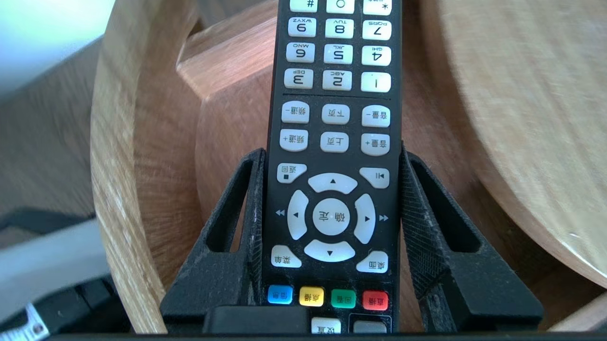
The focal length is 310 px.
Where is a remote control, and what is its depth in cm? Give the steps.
Position in the image: (332, 221)
Opposite edges: (265, 165), (398, 167)
Apparent size = sqrt((398 - 265)^2 + (167 - 165)^2) = 133 px
True size: about 4.1 cm
Depth = focal length * true size / apparent size = 310 * 4.1 / 133 = 9.6 cm
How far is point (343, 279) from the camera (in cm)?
8.9
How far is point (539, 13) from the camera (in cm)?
18.7
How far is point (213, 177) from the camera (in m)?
0.246
